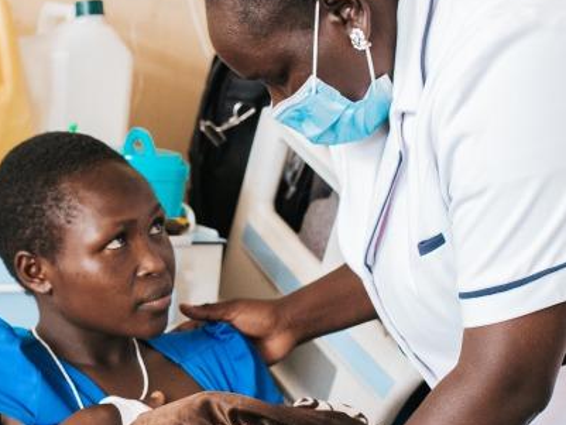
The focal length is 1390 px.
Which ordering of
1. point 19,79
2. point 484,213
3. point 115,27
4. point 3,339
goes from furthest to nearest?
point 115,27
point 19,79
point 3,339
point 484,213

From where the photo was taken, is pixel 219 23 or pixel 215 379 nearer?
pixel 219 23

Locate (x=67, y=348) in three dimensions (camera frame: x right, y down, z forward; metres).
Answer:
(-0.26, 0.16, 1.65)

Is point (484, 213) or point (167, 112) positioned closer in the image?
point (484, 213)

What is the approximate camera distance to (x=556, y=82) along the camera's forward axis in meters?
1.19

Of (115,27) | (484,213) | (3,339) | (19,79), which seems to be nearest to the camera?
(484,213)

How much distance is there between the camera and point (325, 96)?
1.34 metres

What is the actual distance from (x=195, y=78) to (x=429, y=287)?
4.77 ft

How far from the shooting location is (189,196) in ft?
8.31

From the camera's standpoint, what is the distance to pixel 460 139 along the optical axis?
1211mm

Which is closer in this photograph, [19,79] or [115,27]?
[19,79]

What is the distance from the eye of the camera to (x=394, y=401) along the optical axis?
6.75ft

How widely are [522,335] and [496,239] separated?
9 centimetres

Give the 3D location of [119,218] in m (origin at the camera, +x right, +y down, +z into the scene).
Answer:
(-0.19, 0.01, 1.61)

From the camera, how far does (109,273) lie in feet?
5.25

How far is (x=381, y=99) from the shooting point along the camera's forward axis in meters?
1.36

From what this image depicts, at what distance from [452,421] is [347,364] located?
3.01ft

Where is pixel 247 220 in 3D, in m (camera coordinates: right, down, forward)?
(-0.06, 0.01, 2.37)

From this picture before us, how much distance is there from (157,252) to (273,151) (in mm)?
741

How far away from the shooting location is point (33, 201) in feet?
5.37

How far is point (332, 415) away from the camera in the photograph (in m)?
1.49

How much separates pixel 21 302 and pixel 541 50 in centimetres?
103

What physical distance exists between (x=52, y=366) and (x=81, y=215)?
0.59ft
